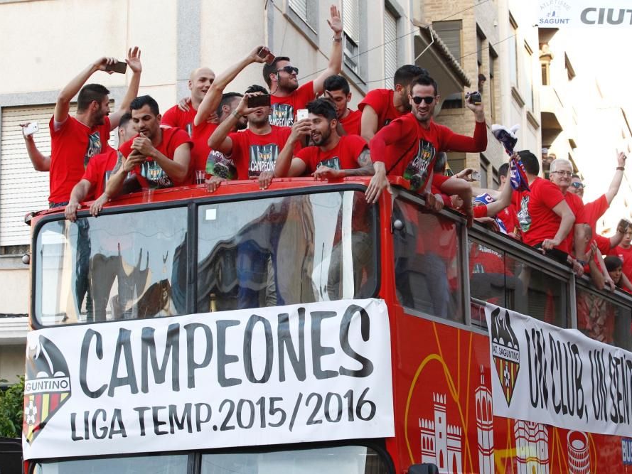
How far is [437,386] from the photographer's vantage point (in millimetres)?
13904

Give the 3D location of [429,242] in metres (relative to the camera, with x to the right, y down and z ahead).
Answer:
(0.73, 0.04, 14.65)

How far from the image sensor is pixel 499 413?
15.6m

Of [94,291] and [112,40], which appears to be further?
[112,40]

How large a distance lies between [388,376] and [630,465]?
849 cm

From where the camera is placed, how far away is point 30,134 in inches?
634

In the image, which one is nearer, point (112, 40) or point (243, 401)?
point (243, 401)

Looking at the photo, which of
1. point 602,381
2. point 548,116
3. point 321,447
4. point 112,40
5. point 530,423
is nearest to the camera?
point 321,447

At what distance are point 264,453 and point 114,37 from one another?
1524 cm

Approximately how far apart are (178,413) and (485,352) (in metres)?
2.70

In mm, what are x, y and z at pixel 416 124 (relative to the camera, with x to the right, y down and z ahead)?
(659, -743, 14983)

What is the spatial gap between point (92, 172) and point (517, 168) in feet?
15.1

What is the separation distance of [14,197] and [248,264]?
1432 cm

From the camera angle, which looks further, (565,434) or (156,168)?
(565,434)

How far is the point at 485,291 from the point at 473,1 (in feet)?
115

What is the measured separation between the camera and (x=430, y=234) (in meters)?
14.7

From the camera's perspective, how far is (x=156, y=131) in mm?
15364

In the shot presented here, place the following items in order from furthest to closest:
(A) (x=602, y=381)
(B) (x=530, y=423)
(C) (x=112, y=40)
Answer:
(C) (x=112, y=40), (A) (x=602, y=381), (B) (x=530, y=423)

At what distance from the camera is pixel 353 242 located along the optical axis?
1367 centimetres

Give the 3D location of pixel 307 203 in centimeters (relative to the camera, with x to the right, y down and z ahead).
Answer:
(-5, -21, 1399)

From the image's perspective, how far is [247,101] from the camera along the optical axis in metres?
15.3

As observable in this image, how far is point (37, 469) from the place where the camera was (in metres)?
14.3

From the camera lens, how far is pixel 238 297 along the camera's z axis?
13889 mm
